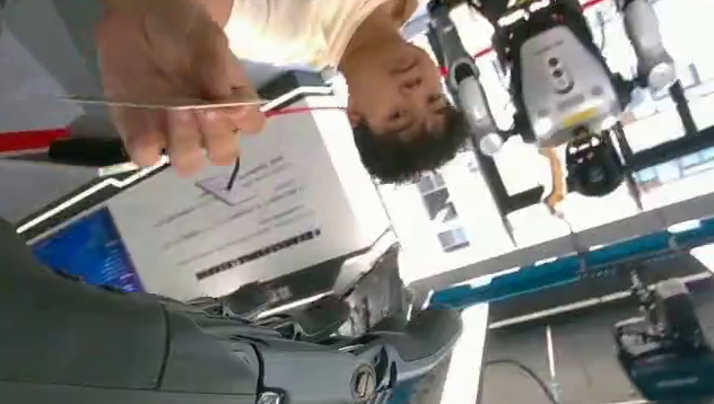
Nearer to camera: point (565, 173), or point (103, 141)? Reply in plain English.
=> Pretty sure it's point (103, 141).
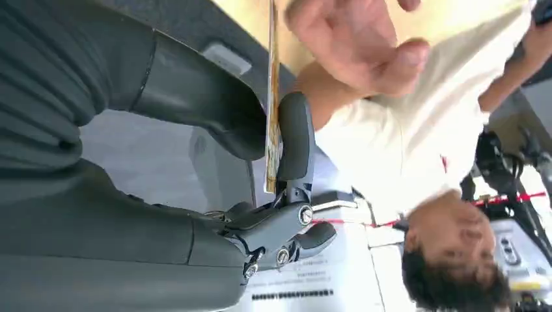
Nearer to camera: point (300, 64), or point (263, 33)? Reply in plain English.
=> Pretty sure it's point (263, 33).
